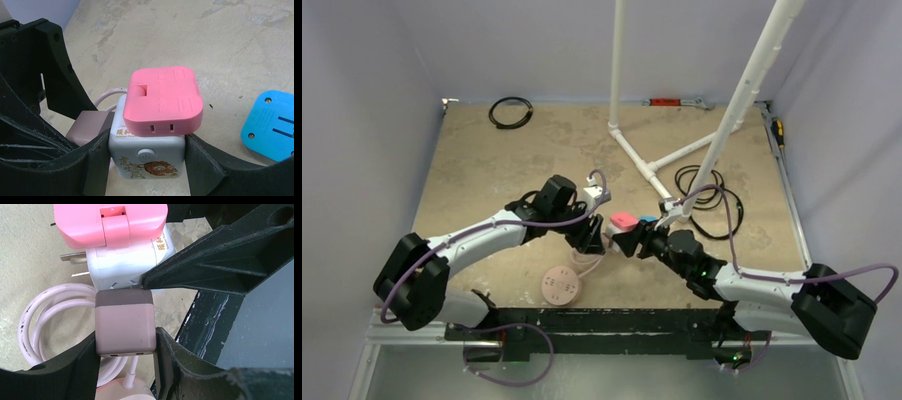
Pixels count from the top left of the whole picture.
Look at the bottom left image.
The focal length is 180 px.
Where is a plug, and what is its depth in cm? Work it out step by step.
Location: (125, 324)
Endpoints: (122, 289), (126, 355)
Size in pixels = √((126 − 122)² + (355 − 289)²) = 66 px
Real size ≈ 4.4 cm
Depth = focal length × real size ÷ size in pixels = 180 × 4.4 ÷ 66 = 12.0 cm
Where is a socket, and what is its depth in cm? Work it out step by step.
Location: (127, 266)
Endpoints: (90, 275), (174, 250)
Size in pixels = √((174 − 90)² + (275 − 250)²) = 88 px
Real size ≈ 5.6 cm
Depth = focal length × real size ÷ size in pixels = 180 × 5.6 ÷ 88 = 11.5 cm
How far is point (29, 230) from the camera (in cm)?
17.9
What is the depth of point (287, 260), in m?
0.103
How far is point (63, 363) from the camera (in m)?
0.076
